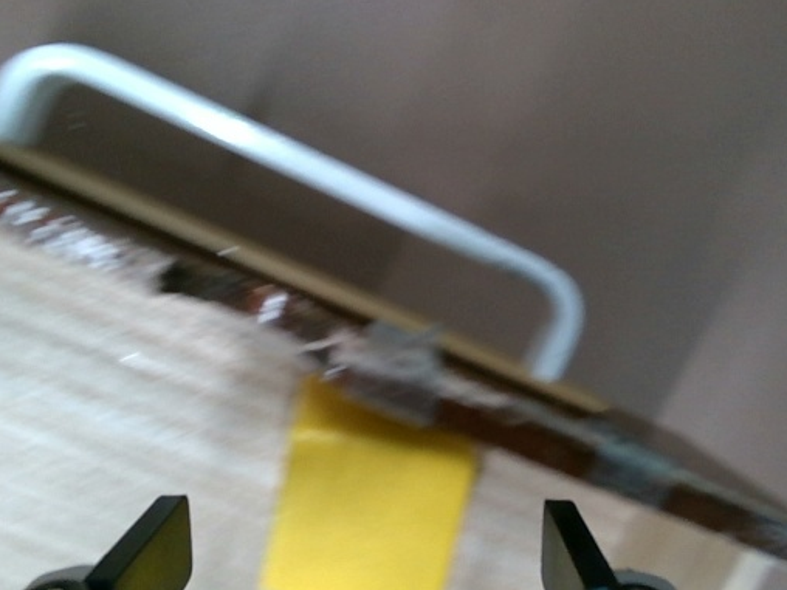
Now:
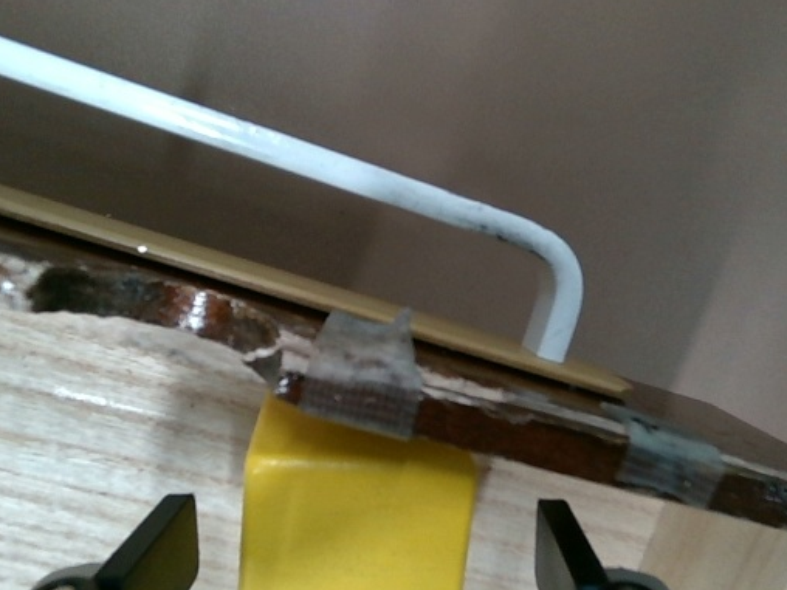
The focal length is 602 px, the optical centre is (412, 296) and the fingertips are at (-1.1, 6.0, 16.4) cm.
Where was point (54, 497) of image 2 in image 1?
[111, 448]
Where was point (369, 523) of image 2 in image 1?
[379, 495]
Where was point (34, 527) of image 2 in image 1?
[88, 473]
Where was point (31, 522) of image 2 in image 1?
[86, 468]
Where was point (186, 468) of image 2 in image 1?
[227, 434]
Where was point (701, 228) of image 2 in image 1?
[701, 274]
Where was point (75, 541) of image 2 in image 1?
[120, 489]
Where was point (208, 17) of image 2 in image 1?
[280, 42]
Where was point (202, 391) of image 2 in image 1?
[248, 370]
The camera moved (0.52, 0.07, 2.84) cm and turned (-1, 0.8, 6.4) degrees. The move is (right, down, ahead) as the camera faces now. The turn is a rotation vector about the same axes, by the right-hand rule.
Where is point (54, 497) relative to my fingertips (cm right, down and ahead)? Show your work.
Same point in image 1: (111, 448)
Lens distortion: small
Corrected for the turn = (111, 448) rotated by (1, -0.8, -6.4) degrees = (120, 471)
Disparity in x = 120 − 54 = 66 px
Pixels from centre = 120 − 412 = -292 px
Depth = (focal length × move right − pixels from centre × move ahead) / disparity = (602 × 0.52 − (-292) × 2.84) / 66 = (313.04 − (-829.28)) / 66 = 1142.32 / 66 = 17.3 cm
Right of the camera ≈ -10.4 cm
Down from the camera ≈ 5.9 cm
Offset = (right, down, depth) − fingertips = (-10.4, 5.9, 17.3) − (-1.1, 6.0, 16.4) = (-9.3, -0.1, 0.9) cm
If I closed now, would that point be between the fingertips? no
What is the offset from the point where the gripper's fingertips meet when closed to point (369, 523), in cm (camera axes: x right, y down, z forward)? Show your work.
Same point in image 1: (379, 495)
Lens distortion: small
Corrected for the turn = (379, 495) rotated by (1, -0.8, -6.4) degrees = (392, 486)
Disparity in y = 486 − 523 = -37 px
Pixels from centre = 486 − 296 = 190 px
Depth = (focal length × move down − pixels from centre × move ahead) / disparity = (602 × 0.07 − 190 × 2.84) / (-37) = (42.14 − 539.6) / (-37) = -497.46 / (-37) = 13.4 cm
Right of the camera = (x − centre x) × depth / focal length = (369 − 412) × 13.4 / 602 = -1.0 cm
Down from the camera = (y − centre y) × depth / focal length = (523 − 296) × 13.4 / 602 = 5.1 cm
Offset = (right, down, depth) − fingertips = (-1.0, 5.1, 13.4) − (-1.1, 6.0, 16.4) = (0.1, -0.9, -3.0) cm
If I closed now, would that point be between the fingertips? maybe
